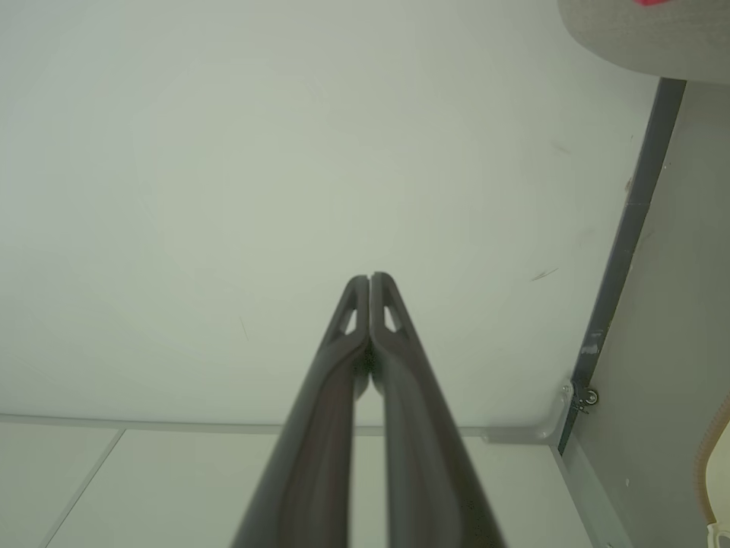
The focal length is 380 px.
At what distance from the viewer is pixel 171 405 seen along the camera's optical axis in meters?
1.008

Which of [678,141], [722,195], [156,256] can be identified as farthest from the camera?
[156,256]

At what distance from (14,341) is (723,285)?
1.486 meters

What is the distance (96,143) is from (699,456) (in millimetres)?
1034

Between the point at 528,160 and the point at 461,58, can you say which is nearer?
the point at 461,58

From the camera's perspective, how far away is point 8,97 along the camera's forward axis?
0.626 meters

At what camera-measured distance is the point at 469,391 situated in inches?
39.03

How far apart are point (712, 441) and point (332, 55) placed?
29.06 inches

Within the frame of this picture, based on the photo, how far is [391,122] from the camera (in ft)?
2.191

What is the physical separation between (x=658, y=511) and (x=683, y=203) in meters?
0.583

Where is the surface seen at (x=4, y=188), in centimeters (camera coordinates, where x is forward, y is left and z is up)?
(70.9, 72.7, 17.3)

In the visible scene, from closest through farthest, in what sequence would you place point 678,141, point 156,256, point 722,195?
point 722,195 < point 678,141 < point 156,256

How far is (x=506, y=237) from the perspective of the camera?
0.780 meters

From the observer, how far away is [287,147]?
68.5cm

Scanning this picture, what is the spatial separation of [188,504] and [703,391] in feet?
3.402

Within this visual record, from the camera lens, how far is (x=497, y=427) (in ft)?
3.442

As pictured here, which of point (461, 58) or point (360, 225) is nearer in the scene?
point (461, 58)

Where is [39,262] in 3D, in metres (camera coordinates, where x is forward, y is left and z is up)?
(0.792, 0.723, 0.026)

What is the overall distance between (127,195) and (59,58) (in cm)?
25.0

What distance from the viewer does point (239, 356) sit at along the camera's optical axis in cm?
92.5

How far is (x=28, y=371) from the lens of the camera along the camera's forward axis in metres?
0.952

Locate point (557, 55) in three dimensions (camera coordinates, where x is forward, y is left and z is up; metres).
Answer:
(0.620, -0.314, 0.358)
